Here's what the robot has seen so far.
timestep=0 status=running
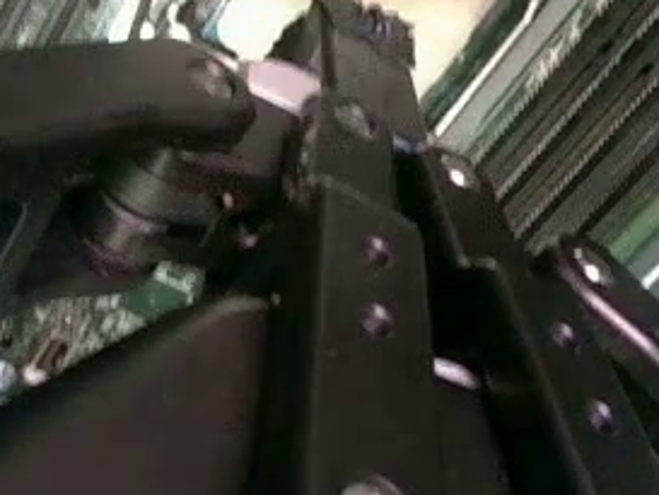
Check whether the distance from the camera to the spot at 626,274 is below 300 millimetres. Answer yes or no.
yes

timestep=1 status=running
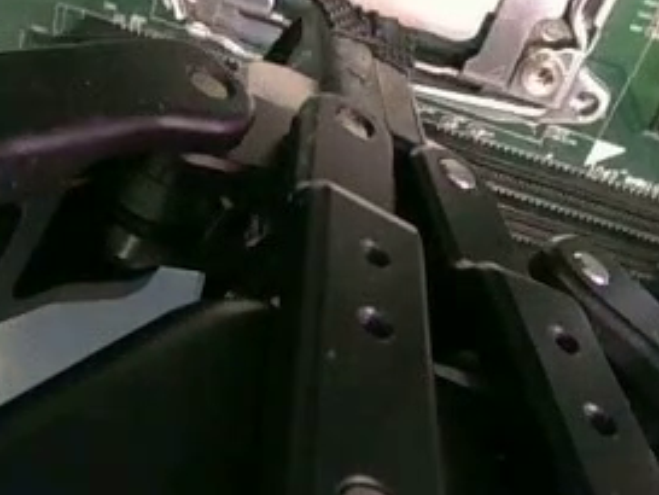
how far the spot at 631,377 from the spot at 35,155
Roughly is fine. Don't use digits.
sixty-nine millimetres

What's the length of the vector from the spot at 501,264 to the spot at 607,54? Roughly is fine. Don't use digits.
ninety-six millimetres

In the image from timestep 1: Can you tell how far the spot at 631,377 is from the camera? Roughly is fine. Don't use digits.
one hundred eleven millimetres

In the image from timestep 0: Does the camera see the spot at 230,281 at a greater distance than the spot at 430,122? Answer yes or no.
no

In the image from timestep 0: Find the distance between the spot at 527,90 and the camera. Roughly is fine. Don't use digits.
one hundred ninety-seven millimetres

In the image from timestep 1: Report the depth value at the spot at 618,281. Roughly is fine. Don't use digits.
one hundred twenty-three millimetres

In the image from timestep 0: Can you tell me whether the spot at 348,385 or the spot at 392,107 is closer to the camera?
the spot at 348,385

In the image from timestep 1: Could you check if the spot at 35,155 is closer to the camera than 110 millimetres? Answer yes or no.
yes

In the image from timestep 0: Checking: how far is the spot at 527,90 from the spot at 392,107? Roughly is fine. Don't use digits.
sixty-nine millimetres

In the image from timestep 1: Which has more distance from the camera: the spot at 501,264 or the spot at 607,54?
the spot at 607,54

